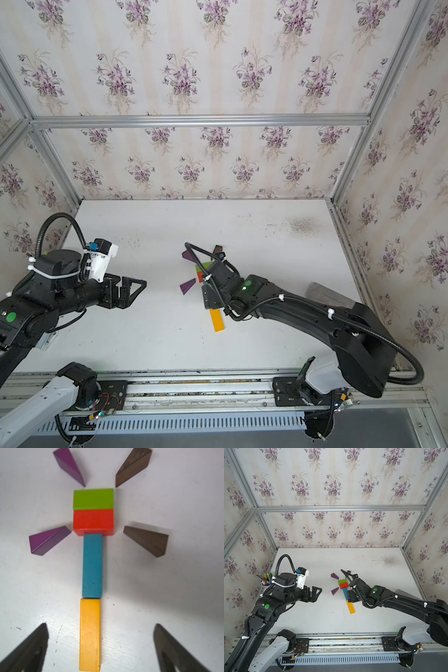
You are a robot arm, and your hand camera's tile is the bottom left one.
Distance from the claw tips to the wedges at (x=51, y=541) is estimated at 0.147 m.
